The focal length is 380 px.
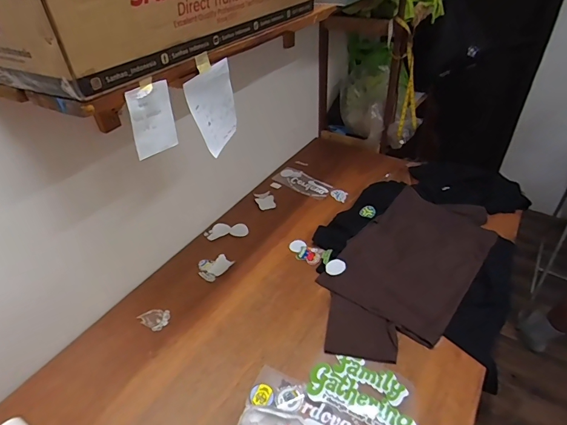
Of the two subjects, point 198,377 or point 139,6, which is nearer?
point 139,6

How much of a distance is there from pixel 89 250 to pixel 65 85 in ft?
2.137

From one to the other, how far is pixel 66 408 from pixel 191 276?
0.436 m

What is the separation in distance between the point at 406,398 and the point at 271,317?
0.372m

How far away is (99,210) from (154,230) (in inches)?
7.12

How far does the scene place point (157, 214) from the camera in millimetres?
1146

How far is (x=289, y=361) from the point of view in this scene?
899mm

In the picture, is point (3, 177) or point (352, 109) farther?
point (352, 109)

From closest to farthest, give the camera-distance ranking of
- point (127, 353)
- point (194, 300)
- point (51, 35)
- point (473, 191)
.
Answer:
1. point (51, 35)
2. point (127, 353)
3. point (194, 300)
4. point (473, 191)

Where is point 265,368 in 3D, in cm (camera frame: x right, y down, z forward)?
(-4.4, 37.1, 88.9)

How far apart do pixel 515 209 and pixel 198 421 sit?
124.0cm

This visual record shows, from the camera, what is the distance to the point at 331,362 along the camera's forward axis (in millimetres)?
894

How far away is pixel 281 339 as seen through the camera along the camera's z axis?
945mm

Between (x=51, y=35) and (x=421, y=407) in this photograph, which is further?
(x=421, y=407)

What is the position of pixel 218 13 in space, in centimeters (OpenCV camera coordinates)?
(-10.8, -33.3, 62.9)

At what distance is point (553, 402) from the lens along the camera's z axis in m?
1.605

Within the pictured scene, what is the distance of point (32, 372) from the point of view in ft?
3.087

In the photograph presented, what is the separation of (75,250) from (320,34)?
1211 mm

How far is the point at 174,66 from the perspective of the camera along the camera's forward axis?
22.84 inches

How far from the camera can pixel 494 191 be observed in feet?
4.443

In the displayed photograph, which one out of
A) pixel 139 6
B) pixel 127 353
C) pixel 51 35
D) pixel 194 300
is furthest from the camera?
pixel 194 300

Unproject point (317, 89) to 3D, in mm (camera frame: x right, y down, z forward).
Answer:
(153, -551, 1679)

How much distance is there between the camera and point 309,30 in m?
1.521
